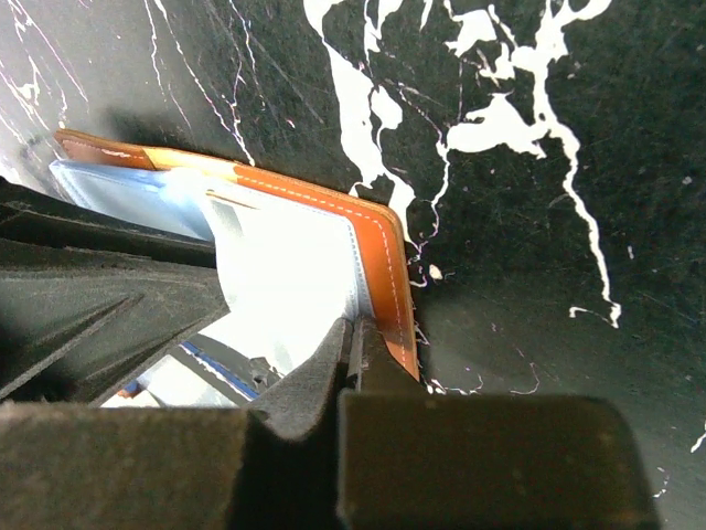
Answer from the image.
shallower of pixel column 364, row 250 and pixel column 618, row 166:
pixel column 618, row 166
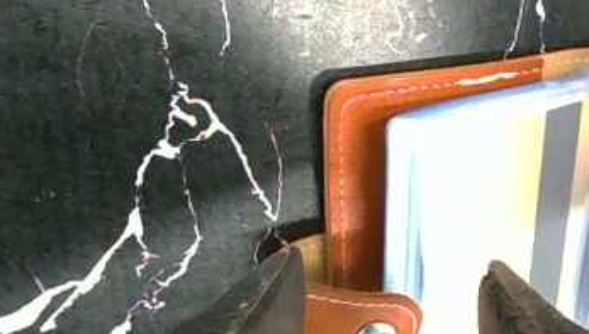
shallower of pixel column 533, row 233 and pixel column 296, row 60:
pixel column 296, row 60
